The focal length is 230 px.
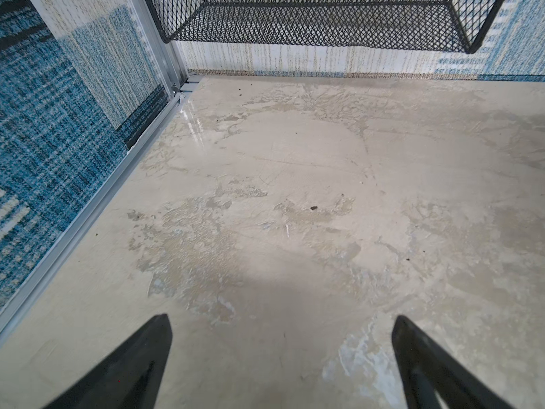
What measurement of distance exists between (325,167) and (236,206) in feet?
0.326

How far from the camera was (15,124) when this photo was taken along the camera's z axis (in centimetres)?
22.7

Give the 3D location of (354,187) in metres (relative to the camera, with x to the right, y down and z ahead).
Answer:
(0.079, -0.016, 0.220)

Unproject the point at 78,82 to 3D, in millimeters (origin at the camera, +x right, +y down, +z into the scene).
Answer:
(-234, -139, 279)

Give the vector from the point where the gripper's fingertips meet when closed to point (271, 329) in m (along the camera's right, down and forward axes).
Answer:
(-0.002, 0.029, 0.058)

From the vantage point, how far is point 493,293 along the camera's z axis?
15.6cm

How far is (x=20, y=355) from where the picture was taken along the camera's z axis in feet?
0.533

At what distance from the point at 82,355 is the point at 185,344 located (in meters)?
0.069

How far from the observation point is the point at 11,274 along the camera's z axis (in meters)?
0.239

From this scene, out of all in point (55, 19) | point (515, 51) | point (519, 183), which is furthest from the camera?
point (515, 51)

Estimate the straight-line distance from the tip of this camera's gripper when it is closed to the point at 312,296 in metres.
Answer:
0.074

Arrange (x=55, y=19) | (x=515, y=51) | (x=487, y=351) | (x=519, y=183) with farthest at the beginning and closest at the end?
1. (x=515, y=51)
2. (x=55, y=19)
3. (x=519, y=183)
4. (x=487, y=351)

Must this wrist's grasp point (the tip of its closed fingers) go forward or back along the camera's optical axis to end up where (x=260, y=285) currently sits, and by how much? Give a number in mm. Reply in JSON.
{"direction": "forward", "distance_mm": 77}

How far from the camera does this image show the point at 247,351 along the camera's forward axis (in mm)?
148

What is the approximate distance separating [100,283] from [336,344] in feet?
0.600

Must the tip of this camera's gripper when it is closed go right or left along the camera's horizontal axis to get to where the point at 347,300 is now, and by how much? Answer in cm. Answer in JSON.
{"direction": "right", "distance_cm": 5.1}

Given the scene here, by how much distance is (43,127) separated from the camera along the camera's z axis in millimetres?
250

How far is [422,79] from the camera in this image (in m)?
0.326

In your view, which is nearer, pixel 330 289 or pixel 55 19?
pixel 330 289

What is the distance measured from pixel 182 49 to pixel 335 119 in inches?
12.06

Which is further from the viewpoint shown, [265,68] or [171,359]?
[265,68]

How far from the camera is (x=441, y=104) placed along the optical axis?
0.287m

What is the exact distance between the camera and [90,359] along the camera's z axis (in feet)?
0.513

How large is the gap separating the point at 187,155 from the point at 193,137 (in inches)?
1.26

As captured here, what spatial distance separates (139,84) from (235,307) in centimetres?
37.2

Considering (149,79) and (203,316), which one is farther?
(149,79)

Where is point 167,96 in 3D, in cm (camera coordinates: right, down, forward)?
(-19.7, -19.0, 42.8)
